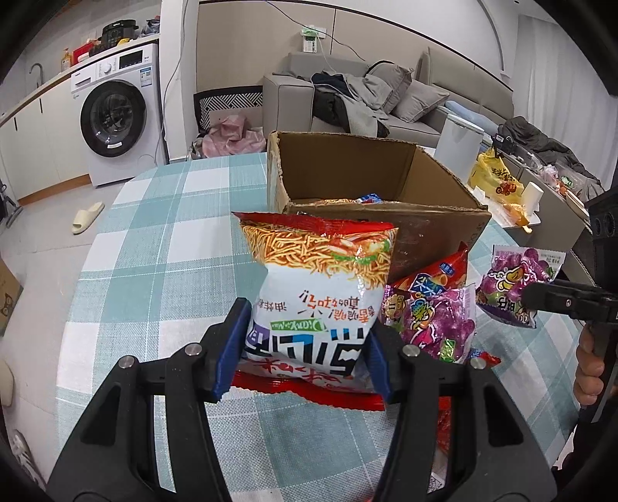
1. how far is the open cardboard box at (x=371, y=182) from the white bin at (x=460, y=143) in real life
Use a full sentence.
The distance of the white bin at (x=460, y=143) from the open cardboard box at (x=371, y=182) is about 59.7 centimetres.
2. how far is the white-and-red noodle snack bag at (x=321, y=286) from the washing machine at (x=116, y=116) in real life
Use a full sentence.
The distance of the washing machine at (x=116, y=116) from the white-and-red noodle snack bag at (x=321, y=286) is about 187.9 centimetres.
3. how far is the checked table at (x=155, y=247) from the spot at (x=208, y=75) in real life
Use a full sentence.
The distance of the spot at (x=208, y=75) from the checked table at (x=155, y=247) is about 216.4 centimetres.
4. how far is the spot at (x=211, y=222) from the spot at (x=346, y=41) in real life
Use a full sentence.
The distance of the spot at (x=346, y=41) from the spot at (x=211, y=222) is about 234.6 centimetres.
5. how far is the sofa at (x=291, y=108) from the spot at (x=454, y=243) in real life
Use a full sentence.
The distance of the spot at (x=454, y=243) from the sofa at (x=291, y=108) is about 131.8 centimetres.
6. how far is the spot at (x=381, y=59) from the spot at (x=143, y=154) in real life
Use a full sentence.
The distance of the spot at (x=143, y=154) from the spot at (x=381, y=59) is about 235.1 centimetres.
